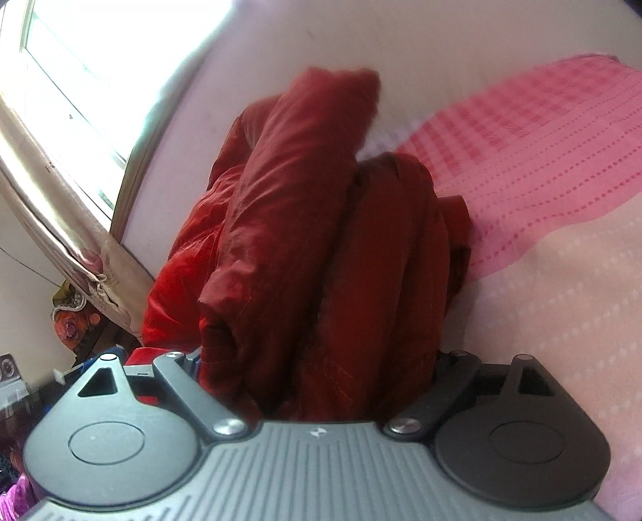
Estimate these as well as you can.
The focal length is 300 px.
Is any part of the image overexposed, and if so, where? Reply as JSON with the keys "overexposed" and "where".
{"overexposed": true, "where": "the window at the upper left"}
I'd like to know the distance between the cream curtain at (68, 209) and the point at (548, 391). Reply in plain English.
As the crow flies, the cream curtain at (68, 209) to the point at (548, 391) is 47.9 inches.
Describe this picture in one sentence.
A folded or bunched-up red padded garment sits in front of a grey and black gripper, with pink and cream patterned fabric to the right and a bright window with a curtain at the upper left.
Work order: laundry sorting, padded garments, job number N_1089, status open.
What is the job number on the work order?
N_1089
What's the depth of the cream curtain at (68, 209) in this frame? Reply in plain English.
The z-distance from the camera to the cream curtain at (68, 209) is 30.5 inches.
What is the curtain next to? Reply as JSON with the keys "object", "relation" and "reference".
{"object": "curtain", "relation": "next to", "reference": "window"}
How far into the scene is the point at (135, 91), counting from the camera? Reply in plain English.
The range from the camera to the point at (135, 91) is 20.8 inches.
